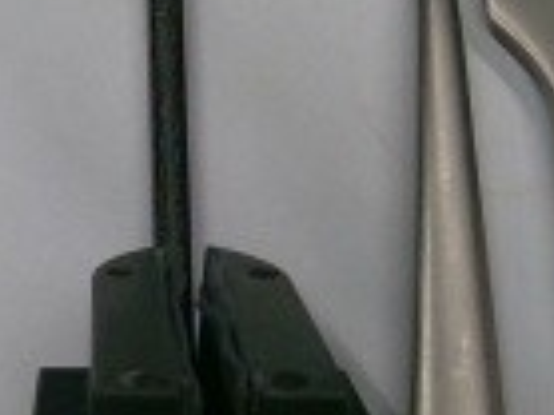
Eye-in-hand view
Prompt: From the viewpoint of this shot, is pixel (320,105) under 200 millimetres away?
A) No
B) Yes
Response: B) Yes

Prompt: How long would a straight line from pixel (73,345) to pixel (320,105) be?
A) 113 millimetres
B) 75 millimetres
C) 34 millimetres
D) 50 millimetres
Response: D) 50 millimetres

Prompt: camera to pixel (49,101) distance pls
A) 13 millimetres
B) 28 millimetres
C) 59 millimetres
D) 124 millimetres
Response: D) 124 millimetres

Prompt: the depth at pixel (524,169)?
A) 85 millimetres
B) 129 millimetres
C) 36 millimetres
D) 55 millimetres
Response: B) 129 millimetres

